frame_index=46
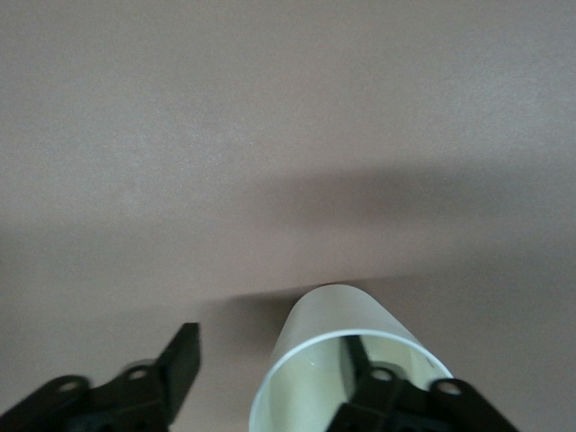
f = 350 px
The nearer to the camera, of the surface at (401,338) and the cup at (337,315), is the surface at (401,338).
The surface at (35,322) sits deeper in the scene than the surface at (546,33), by 0.027 meters.
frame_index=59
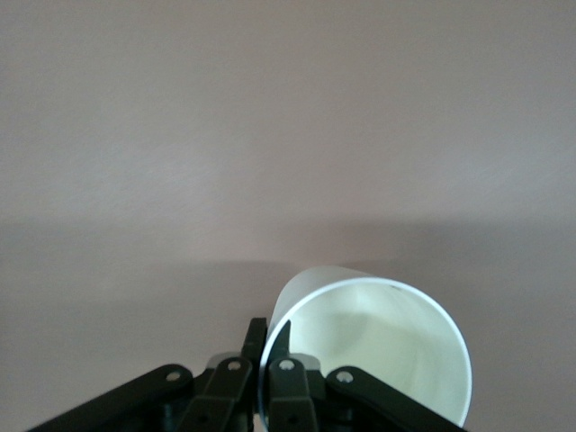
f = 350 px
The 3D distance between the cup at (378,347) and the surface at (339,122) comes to 0.151 meters.
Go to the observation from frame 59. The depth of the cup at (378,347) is 0.199 meters.
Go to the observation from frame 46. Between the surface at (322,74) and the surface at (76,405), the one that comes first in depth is the surface at (76,405).
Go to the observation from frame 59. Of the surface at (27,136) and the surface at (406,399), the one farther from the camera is the surface at (27,136).
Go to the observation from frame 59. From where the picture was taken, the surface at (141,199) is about 0.249 meters away.
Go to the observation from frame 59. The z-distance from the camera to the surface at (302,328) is 0.218 meters.
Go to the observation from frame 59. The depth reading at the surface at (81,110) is 0.247 meters.
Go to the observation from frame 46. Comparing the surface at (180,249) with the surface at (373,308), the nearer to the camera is the surface at (373,308).
